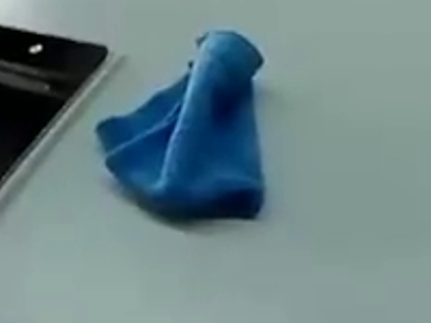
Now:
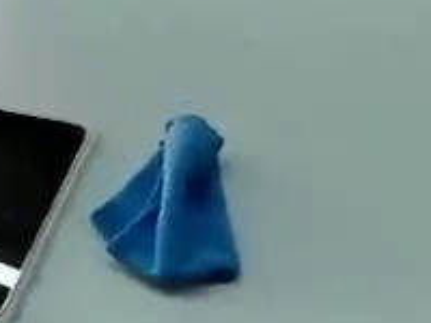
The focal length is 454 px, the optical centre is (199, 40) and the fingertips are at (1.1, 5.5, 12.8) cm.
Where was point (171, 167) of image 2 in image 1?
[198, 77]
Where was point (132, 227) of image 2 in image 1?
[141, 139]
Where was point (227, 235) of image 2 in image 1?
[253, 158]
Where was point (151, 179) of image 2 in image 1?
[173, 100]
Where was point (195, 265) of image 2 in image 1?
[207, 184]
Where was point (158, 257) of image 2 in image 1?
[166, 169]
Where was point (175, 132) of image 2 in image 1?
[209, 44]
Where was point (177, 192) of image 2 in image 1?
[201, 103]
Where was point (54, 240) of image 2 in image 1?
[51, 151]
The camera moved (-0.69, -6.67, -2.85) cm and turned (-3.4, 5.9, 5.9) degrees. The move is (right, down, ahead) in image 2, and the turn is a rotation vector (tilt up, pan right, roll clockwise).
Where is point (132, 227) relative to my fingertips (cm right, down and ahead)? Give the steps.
Same point in image 1: (141, 139)
Lens distortion: too large to triangulate
Depth ≈ 23.9 cm
Right of the camera ≈ -3.8 cm
Down from the camera ≈ 10.6 cm
Offset = (right, down, depth) − fingertips = (-3.8, 10.6, 23.9) − (1.1, 5.5, 12.8) = (-4.9, 5.1, 11.1) cm
If I closed now, would that point be between the fingertips? no
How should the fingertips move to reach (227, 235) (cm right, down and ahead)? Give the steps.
Same point in image 1: (253, 158)
Lens distortion: too large to triangulate
Depth ≈ 23.1 cm
Right of the camera ≈ 1.5 cm
Down from the camera ≈ 10.7 cm
Offset = (right, down, depth) − fingertips = (1.5, 10.7, 23.1) − (1.1, 5.5, 12.8) = (0.4, 5.2, 10.3) cm
If I closed now, would that point be between the fingertips? no
